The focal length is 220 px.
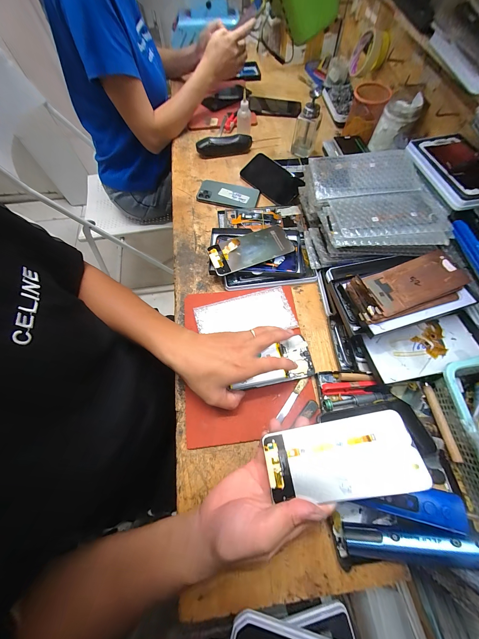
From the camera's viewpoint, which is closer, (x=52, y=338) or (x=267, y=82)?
(x=52, y=338)

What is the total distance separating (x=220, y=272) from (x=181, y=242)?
0.133 m

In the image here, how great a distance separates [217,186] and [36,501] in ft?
1.977

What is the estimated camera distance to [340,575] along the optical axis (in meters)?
0.275

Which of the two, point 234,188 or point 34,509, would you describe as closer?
point 34,509

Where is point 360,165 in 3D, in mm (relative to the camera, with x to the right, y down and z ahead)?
(202, -257, 372)

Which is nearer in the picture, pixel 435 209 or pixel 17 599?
pixel 17 599

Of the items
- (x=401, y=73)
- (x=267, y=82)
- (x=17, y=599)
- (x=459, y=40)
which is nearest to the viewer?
(x=17, y=599)

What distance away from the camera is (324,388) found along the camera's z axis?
34.5 cm

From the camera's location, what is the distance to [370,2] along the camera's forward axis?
1.571ft

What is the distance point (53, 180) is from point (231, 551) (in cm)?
171.2

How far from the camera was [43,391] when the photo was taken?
0.241 metres

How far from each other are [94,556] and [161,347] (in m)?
0.250

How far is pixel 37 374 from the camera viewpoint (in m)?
0.235

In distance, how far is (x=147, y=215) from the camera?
831 millimetres

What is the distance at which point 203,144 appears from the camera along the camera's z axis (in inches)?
21.56

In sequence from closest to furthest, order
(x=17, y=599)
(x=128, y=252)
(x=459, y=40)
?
(x=17, y=599)
(x=459, y=40)
(x=128, y=252)

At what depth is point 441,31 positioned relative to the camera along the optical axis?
344 millimetres

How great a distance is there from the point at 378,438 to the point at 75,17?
0.841 meters

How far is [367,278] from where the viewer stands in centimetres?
34.9

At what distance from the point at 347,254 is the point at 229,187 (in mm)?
322

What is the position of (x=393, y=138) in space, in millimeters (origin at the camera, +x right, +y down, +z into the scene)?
(336, -395, 488)

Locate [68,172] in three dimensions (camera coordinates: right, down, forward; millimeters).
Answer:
(-914, -783, 1205)
